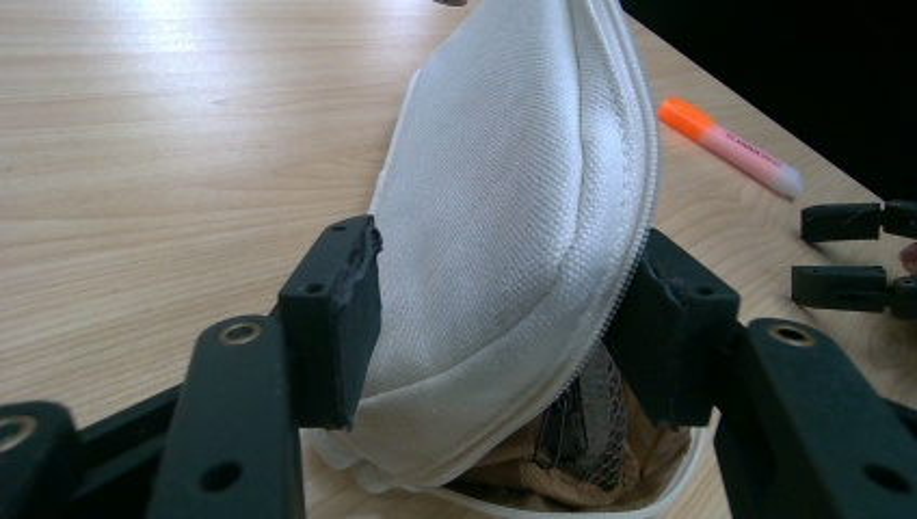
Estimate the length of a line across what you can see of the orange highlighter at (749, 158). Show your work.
Real span ≈ 12.1 cm
Opposite edges: (664, 104), (801, 191)
Span in the image = √((801 - 664)² + (191 - 104)²) = 162 px
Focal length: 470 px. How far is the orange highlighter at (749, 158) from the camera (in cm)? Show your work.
Depth = focal length · real span / span in the image = 470 · 12.1 / 162 = 35.1 cm
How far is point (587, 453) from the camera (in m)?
0.14
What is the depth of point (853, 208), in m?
0.30
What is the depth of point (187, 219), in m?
0.18
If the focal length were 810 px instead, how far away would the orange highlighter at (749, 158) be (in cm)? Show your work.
Depth = focal length · real span / span in the image = 810 · 12.1 / 162 = 60.5 cm
